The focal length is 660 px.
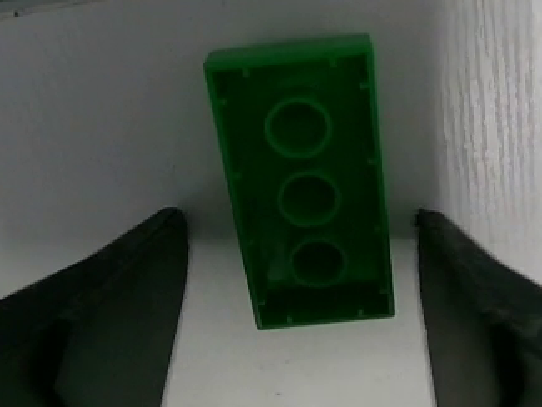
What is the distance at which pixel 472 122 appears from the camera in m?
0.137

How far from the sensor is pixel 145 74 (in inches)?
5.39

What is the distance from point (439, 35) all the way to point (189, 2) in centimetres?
5.1

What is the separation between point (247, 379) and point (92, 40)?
0.096 m

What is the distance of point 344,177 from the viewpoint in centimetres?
13.5

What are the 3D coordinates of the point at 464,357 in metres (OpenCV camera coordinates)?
(0.029, 0.023, 0.098)

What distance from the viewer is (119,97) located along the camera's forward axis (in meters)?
0.140

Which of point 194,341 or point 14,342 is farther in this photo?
point 194,341

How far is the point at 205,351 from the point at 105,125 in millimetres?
66

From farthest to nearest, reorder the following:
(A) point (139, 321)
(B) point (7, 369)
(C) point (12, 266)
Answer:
(C) point (12, 266) → (A) point (139, 321) → (B) point (7, 369)

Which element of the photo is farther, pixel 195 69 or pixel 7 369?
pixel 195 69

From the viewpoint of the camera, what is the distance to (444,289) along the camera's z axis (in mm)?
115

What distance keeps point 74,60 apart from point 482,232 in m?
0.099

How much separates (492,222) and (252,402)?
82 mm

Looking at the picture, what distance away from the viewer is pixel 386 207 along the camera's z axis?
135mm

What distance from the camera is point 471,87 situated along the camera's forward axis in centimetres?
13.4

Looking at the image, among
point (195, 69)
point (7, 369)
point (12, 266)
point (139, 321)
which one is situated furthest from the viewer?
point (12, 266)

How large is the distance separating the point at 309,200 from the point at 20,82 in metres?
0.065

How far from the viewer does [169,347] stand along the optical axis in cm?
13.9

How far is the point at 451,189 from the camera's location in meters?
0.146

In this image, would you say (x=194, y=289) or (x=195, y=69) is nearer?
(x=195, y=69)

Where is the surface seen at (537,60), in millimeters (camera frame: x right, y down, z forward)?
(55, -29, 130)

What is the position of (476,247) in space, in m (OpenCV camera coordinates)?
(0.037, 0.008, 0.116)
